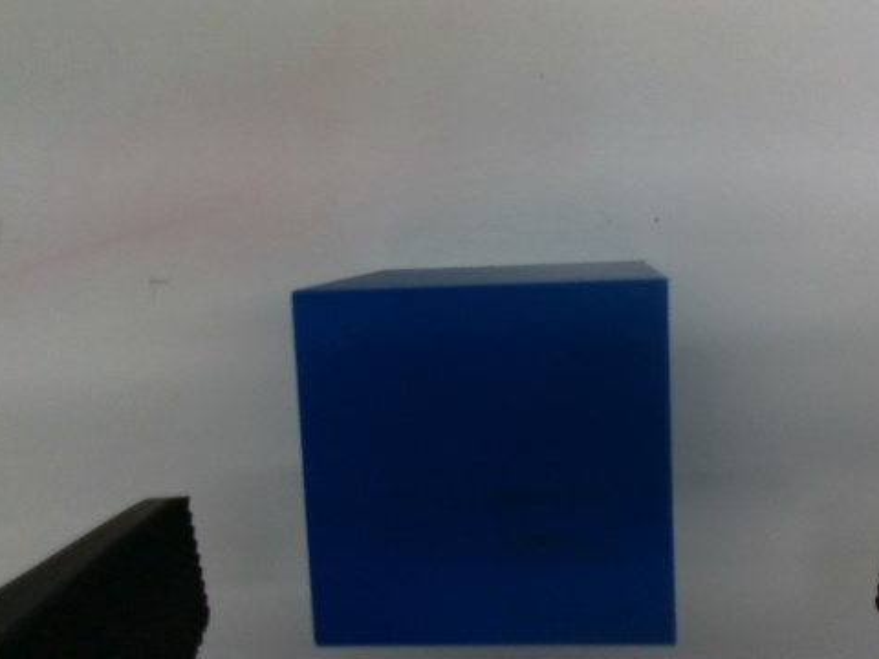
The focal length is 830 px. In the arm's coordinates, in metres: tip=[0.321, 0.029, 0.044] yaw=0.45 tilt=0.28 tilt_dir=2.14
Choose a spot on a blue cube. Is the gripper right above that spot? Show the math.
Blue cube: at (484, 454)
Where the gripper would land: (555, 557)
Offset right in the image ≈ -0.010 m
Offset up in the image ≈ 0.017 m
Image right, in the arm's axes = (cos(yaw), sin(yaw)) = (cos(0.45), sin(0.45)) = (0.900, 0.435)
Image up, in the arm's axes = (-sin(yaw), cos(yaw)) = (-0.435, 0.900)
Move = offset right × image right + offset up × image up = -0.010 × (0.900, 0.435) + 0.017 × (-0.435, 0.900) = (-0.016, 0.011) m
Goal = tip + move = (0.321, 0.029) + (-0.016, 0.011) = (0.305, 0.040) m
Distance to move = √((-0.016)² + 0.011²) = 0.019 m
Lined up (within 0.02 m)? 0.019 < 0.02, so yes
